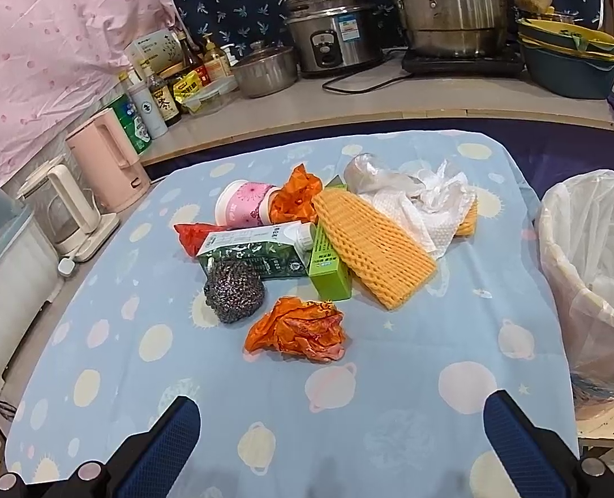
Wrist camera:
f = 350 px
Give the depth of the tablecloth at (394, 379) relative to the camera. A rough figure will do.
About 26 centimetres
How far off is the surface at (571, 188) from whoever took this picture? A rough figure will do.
About 33 centimetres
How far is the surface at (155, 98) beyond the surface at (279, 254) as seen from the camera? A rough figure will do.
About 60 centimetres
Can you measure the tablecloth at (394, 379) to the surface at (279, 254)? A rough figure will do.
About 17 centimetres
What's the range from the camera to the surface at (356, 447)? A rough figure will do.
About 22 centimetres
